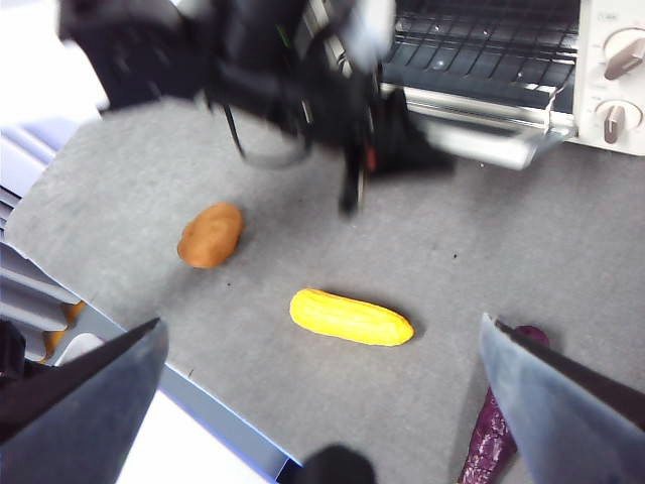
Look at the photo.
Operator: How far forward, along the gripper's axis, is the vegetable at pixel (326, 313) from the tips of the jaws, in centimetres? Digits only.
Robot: 29.0
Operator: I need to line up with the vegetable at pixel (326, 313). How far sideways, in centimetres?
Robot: left 0.4
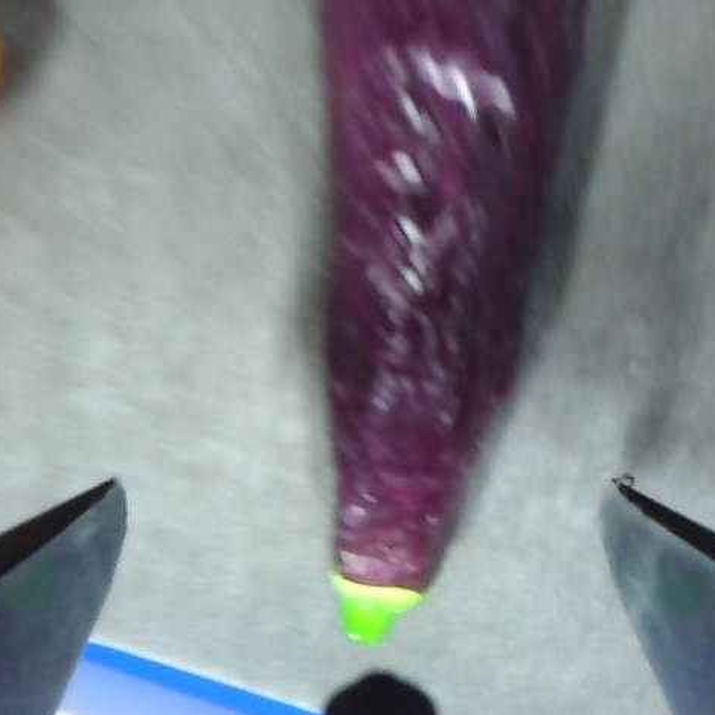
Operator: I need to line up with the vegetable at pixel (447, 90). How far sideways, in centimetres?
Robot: right 1.2
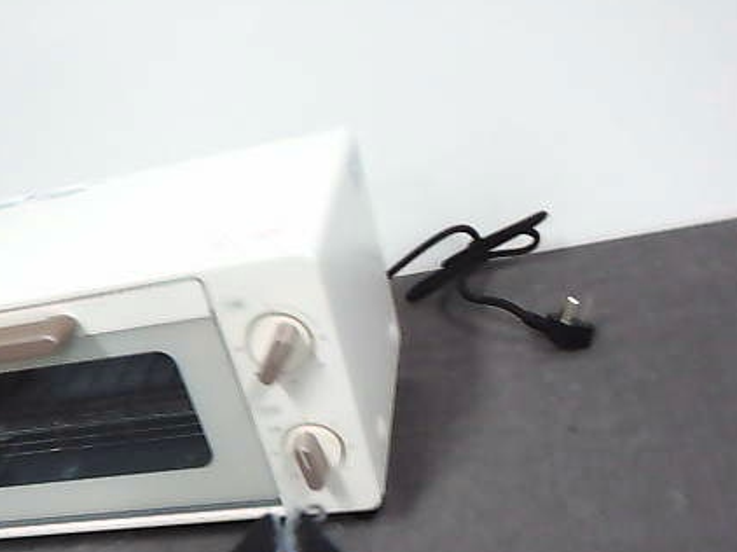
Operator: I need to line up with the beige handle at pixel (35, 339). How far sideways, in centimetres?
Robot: left 13.6
